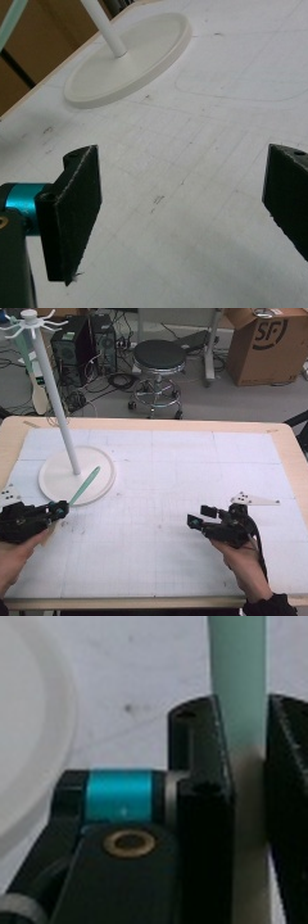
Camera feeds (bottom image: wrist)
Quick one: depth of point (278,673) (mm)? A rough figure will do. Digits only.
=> 336
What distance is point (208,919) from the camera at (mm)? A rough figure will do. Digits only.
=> 83
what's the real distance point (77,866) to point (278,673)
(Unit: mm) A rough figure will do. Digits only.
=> 286
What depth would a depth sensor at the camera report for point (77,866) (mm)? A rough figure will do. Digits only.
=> 68
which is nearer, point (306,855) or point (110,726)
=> point (306,855)
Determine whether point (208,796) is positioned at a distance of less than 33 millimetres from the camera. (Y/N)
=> N.
